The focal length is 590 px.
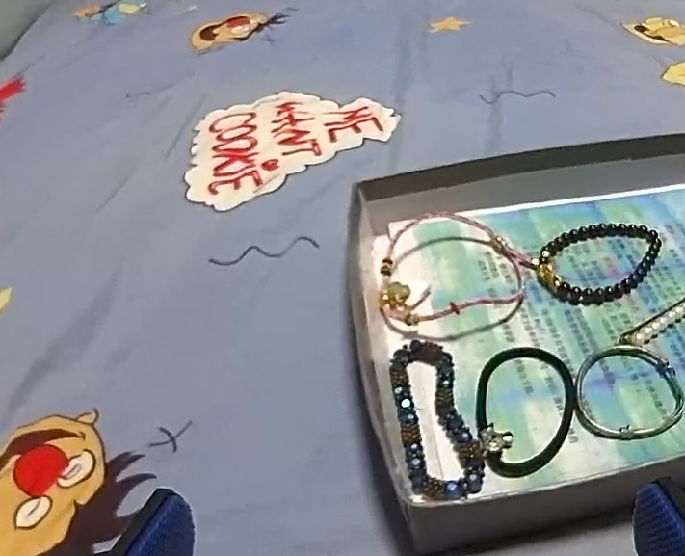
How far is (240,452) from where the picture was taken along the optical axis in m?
0.23

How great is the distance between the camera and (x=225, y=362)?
0.872ft

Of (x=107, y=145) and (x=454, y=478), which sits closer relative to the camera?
(x=454, y=478)

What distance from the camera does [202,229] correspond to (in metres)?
0.34

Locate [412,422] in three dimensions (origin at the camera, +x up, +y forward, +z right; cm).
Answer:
(-5.6, 22.4, 2.7)

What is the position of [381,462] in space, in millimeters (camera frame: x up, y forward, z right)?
(-69, 216, 14)

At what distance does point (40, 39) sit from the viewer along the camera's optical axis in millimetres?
751

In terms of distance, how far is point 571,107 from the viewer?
15.74 inches

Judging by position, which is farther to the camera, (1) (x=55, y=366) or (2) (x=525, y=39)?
(2) (x=525, y=39)

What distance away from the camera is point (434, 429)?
0.725 feet

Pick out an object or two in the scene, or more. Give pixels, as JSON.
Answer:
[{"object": "blue beaded bracelet", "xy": [428, 412]}]

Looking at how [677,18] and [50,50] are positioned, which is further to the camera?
[50,50]

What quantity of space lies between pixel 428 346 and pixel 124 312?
0.531 ft

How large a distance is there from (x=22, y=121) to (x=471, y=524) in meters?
0.56

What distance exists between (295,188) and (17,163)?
27.6cm

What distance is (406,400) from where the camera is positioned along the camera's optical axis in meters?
0.23

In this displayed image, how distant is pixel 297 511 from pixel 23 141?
455mm

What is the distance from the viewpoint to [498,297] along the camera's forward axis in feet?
0.88
